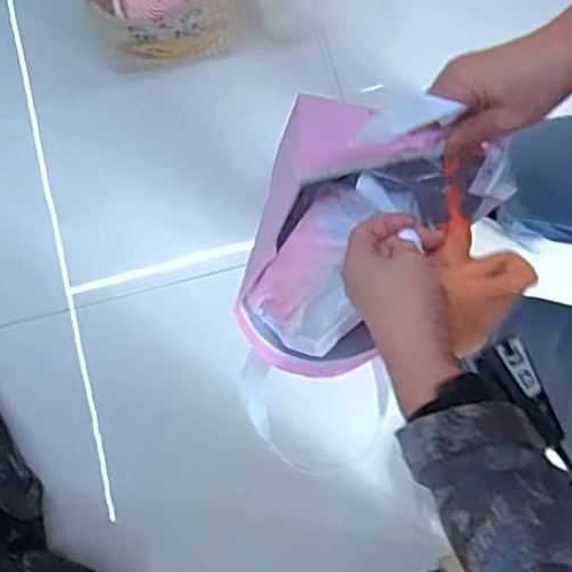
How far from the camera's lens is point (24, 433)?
4.576 ft

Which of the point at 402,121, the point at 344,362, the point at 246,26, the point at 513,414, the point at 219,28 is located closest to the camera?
the point at 513,414

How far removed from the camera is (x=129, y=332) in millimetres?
1351

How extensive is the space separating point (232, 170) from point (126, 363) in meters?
0.46

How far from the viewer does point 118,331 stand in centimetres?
135.0

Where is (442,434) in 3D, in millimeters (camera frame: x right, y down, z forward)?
(90, 83, 423)

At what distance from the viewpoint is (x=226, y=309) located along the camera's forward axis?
132.1cm

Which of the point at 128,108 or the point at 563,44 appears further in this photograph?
the point at 128,108

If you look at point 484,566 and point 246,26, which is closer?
point 484,566

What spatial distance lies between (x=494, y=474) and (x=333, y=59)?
116.9 centimetres

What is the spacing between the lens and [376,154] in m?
0.51

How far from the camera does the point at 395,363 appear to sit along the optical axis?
466mm

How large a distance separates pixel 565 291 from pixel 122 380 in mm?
841

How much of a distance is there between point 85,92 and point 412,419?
119.7 centimetres

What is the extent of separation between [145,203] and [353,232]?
3.358ft

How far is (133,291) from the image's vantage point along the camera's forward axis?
1.34 metres

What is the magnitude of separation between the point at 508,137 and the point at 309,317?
21.7 centimetres

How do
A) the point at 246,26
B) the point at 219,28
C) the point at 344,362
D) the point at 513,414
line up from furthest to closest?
the point at 246,26
the point at 219,28
the point at 344,362
the point at 513,414

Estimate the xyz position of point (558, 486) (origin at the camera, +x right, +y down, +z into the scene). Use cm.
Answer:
(15.5, 11.1, 42.4)

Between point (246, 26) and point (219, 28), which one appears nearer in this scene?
point (219, 28)

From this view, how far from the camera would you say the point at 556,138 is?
72.3cm

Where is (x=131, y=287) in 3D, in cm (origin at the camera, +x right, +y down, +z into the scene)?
(-30.6, -0.3, 134.7)

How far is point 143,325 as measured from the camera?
4.412ft
